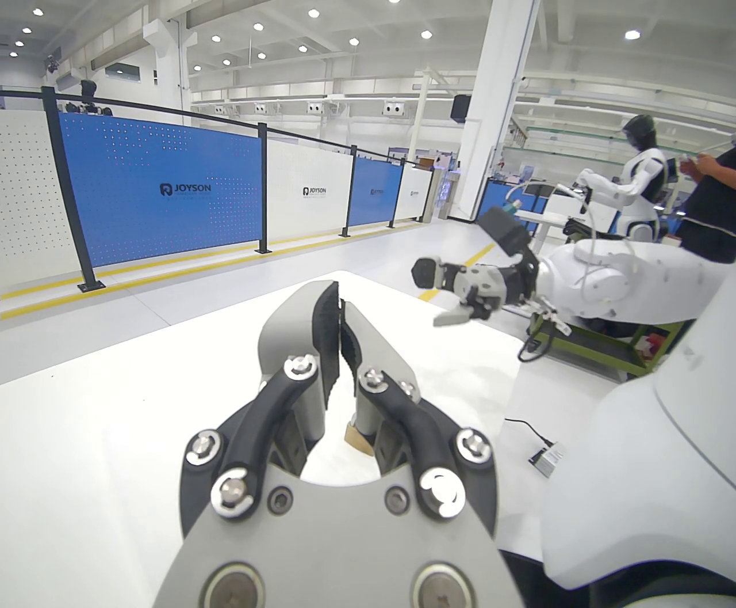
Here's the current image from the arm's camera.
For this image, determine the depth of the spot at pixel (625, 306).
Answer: The depth is 36.5 centimetres.
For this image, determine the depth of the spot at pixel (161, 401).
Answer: The depth is 39.0 centimetres.
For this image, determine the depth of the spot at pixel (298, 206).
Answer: The depth is 300.3 centimetres.
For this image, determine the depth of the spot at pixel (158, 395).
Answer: The depth is 39.8 centimetres.
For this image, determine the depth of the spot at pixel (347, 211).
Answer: The depth is 373.1 centimetres.
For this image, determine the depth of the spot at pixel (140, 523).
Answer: The depth is 25.7 centimetres.
